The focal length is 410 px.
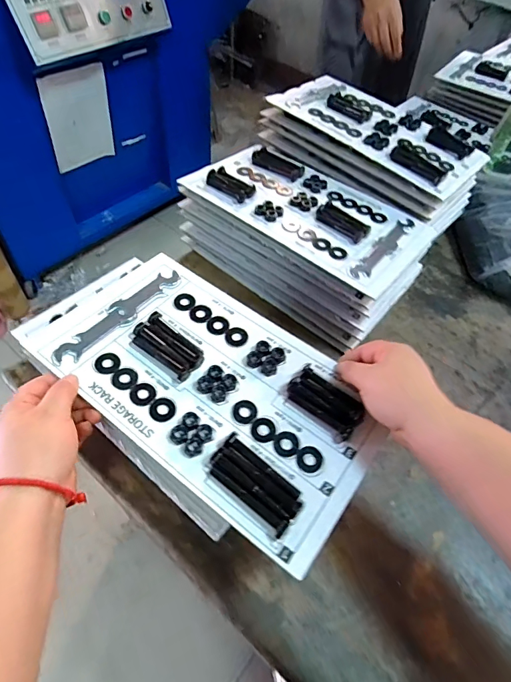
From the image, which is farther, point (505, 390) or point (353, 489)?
point (505, 390)

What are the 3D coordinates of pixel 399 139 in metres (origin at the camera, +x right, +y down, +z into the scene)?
(0.230, -0.323, 0.663)

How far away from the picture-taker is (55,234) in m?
1.483

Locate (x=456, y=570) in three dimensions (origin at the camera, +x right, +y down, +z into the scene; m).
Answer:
(0.208, 0.237, 0.427)

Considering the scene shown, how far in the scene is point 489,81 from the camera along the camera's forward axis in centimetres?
103.9

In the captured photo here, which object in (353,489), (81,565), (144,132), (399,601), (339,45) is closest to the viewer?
(353,489)

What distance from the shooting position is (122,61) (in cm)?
131.0

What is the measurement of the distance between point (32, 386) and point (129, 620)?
847mm

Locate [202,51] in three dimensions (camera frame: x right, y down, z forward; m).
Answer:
(-0.212, -1.157, 1.652)

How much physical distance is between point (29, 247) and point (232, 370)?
4.350 feet

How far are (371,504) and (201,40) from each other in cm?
180.9

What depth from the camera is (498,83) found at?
40.47 inches

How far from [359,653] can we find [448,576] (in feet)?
0.399

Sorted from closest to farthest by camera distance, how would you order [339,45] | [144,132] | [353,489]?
[353,489] < [339,45] < [144,132]

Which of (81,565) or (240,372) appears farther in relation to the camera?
(81,565)

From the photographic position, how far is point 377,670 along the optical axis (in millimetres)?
369

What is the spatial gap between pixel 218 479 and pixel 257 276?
1.121ft

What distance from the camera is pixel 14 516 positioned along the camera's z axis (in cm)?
29.2

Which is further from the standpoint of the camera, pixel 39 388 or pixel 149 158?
pixel 149 158

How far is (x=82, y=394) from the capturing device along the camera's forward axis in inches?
15.25

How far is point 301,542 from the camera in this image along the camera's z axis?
340 millimetres

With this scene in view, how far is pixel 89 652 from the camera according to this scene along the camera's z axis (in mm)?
912

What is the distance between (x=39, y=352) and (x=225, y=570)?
283 millimetres
